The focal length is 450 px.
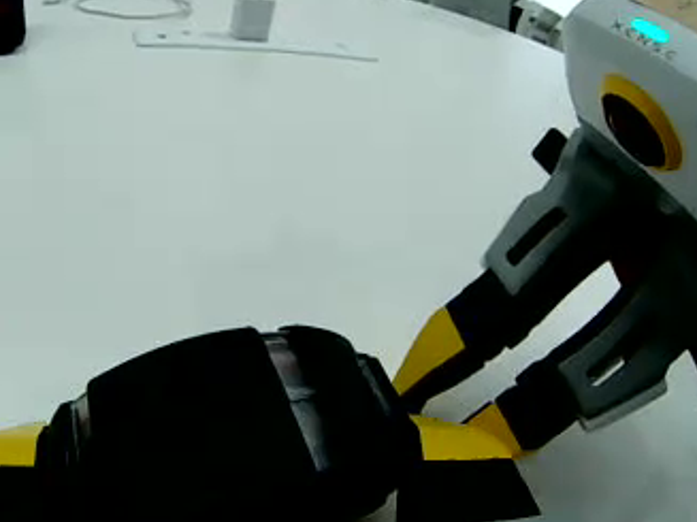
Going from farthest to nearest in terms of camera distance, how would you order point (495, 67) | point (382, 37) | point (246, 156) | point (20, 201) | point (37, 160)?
point (495, 67) → point (382, 37) → point (246, 156) → point (37, 160) → point (20, 201)

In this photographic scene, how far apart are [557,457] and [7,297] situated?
263 mm

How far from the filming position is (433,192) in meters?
0.326

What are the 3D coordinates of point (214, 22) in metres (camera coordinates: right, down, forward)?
(-0.157, -0.293, 0.485)

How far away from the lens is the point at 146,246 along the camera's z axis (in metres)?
0.204

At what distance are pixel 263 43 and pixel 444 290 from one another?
0.366 m

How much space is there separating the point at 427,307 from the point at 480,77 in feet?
1.759

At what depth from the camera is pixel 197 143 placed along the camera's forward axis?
0.279 meters

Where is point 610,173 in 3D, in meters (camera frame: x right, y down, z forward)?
(0.098, -0.028, 0.145)

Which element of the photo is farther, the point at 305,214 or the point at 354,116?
the point at 354,116

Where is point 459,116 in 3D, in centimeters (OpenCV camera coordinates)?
(12.7, -15.4, 47.3)

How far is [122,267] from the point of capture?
19.0 centimetres

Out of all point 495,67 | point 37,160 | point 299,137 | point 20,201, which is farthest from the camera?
point 495,67

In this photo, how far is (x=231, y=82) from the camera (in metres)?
0.366

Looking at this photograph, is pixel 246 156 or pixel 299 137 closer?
pixel 246 156

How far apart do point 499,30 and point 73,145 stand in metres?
1.354

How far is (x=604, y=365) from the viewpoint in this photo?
0.130 metres

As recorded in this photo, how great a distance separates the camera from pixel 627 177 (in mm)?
140

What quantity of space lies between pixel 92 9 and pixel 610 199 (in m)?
0.569

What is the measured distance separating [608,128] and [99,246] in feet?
0.708

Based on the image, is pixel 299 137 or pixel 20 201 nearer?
pixel 20 201

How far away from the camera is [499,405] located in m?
0.148

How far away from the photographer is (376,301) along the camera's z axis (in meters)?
0.228
